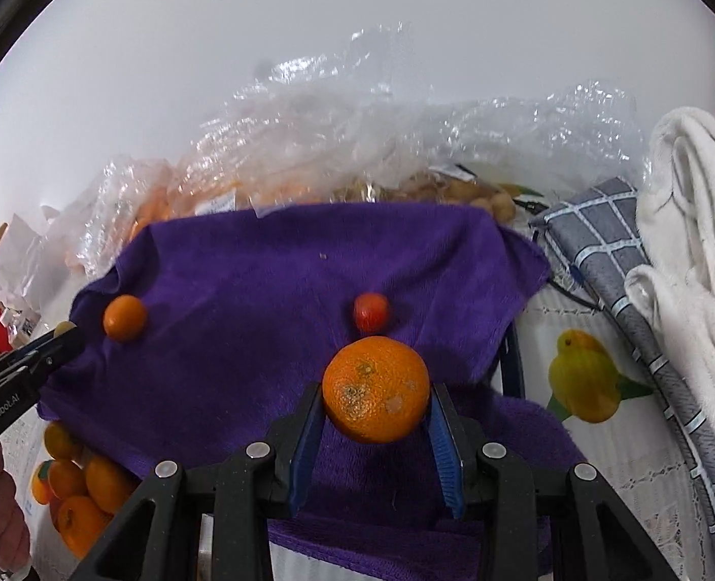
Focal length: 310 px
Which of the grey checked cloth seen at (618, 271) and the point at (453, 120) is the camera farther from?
The point at (453, 120).
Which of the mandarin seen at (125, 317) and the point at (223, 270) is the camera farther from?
The point at (223, 270).
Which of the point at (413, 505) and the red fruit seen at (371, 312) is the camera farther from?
The red fruit seen at (371, 312).
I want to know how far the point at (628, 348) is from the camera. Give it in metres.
About 0.138 m from the camera.
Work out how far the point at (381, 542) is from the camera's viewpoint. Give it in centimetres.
I'd say 7.5 cm.
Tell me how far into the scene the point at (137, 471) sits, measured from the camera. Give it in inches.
I'd say 3.8 in.
